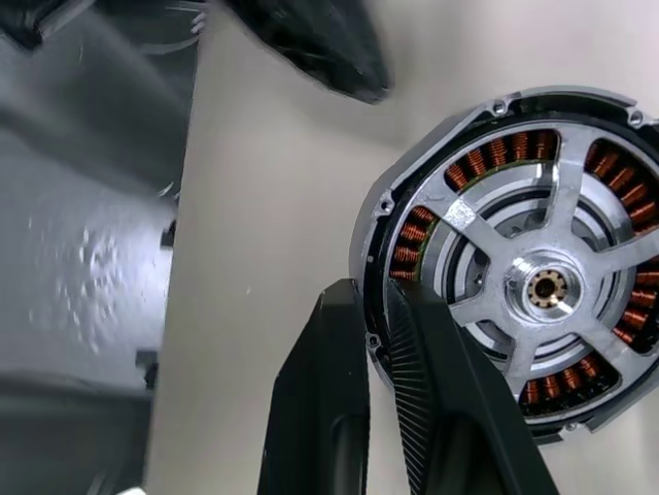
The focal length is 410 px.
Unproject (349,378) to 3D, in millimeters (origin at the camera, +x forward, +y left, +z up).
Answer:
(61, -4, -20)

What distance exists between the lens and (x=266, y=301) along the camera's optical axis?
5.83 inches

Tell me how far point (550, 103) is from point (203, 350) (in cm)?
13.1

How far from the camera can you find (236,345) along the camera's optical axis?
145mm

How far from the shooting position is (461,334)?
0.237 feet

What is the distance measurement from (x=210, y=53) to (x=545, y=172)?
13.0cm

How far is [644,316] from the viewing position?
0.100m

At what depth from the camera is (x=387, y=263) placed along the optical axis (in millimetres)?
100

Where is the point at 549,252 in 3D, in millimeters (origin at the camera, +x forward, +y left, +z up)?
(93, -52, -1)

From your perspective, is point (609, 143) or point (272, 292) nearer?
point (609, 143)

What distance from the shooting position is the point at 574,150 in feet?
0.308

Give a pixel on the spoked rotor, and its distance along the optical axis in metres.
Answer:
(524,259), 0.093 metres

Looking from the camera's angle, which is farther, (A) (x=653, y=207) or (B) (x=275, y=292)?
(B) (x=275, y=292)

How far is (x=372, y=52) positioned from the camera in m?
0.114

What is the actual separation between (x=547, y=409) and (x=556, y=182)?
57 millimetres

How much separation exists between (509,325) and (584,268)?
22 mm

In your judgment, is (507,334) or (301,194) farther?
(301,194)

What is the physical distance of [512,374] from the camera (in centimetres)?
9.7
